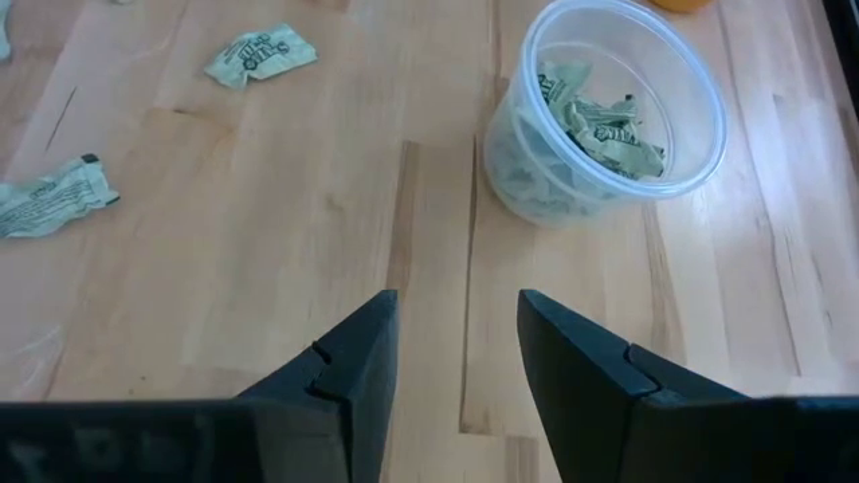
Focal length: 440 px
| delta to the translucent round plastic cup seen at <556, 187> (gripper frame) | Right 1.9 inches, up 0.3 inches and forward 4.0 inches |
